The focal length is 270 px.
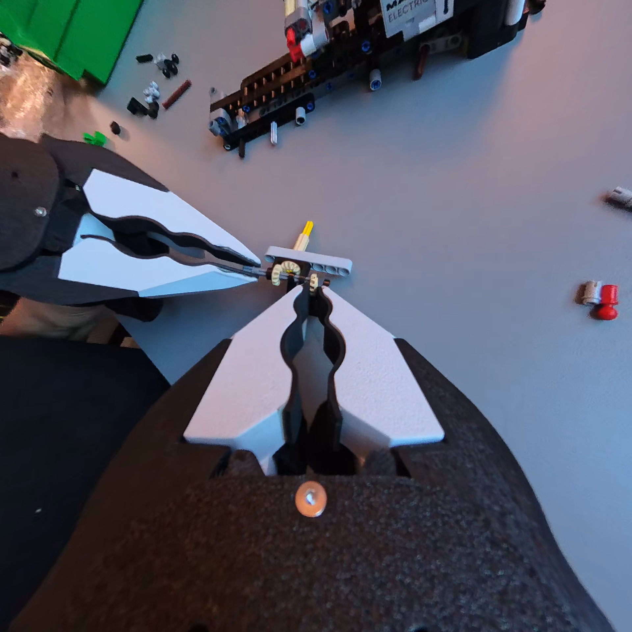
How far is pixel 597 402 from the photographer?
0.112 m

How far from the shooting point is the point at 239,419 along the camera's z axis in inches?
2.67

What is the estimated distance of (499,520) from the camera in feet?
0.164

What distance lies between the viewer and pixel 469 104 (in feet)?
0.494

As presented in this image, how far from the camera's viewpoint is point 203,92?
26.2 centimetres

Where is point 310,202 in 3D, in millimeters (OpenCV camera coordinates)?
(-4, -81, 190)

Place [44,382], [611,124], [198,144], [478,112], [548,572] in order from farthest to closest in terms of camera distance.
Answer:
[198,144]
[44,382]
[478,112]
[611,124]
[548,572]

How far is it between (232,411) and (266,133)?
0.229m

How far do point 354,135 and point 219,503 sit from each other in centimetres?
21.0

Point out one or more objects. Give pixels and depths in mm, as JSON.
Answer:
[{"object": "small tan gear", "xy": [314, 282], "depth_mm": 142}, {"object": "green box", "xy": [68, 34], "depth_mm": 309}]

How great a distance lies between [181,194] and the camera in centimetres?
25.8

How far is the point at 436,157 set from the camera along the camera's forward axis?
0.155 m

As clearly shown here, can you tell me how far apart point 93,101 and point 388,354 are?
1.769 feet

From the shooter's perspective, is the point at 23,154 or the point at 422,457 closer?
the point at 422,457

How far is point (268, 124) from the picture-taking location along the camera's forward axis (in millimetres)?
210

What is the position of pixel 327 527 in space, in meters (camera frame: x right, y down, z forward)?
(0.002, 0.037, 0.046)

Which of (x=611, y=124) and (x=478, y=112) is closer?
(x=611, y=124)

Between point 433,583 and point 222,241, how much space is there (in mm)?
157
